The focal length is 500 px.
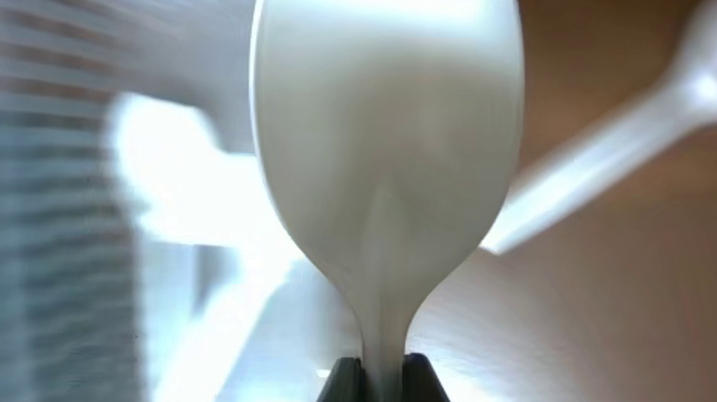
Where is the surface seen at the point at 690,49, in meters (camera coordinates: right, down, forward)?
(0.136, -0.062, 0.200)

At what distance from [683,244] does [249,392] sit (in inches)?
8.68

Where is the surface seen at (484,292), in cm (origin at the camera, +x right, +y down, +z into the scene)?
(5.9, 4.3, 23.0)

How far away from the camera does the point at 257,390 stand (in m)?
0.262

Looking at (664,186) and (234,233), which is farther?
(234,233)

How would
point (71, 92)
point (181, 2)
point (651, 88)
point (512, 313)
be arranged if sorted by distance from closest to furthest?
point (651, 88), point (512, 313), point (181, 2), point (71, 92)

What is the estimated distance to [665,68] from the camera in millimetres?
203

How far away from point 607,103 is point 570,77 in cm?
1.9

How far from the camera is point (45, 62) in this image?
0.916 feet

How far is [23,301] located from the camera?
29.0 centimetres

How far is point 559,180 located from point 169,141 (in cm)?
19.3

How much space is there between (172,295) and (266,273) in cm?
5.7

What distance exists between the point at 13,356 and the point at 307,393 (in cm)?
18.3

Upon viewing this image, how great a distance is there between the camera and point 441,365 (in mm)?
238

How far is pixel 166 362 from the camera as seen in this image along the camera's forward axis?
0.273 meters

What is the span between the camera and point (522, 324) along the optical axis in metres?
0.226

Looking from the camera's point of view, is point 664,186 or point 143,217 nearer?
point 664,186

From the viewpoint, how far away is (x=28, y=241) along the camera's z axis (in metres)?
0.288

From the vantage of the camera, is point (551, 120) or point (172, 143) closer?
point (551, 120)

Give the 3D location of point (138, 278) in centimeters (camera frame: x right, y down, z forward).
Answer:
(-11.9, 4.2, 27.2)

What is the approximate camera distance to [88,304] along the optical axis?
11.04 inches

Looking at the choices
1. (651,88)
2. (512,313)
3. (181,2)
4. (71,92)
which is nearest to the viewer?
(651,88)

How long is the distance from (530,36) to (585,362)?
148 millimetres
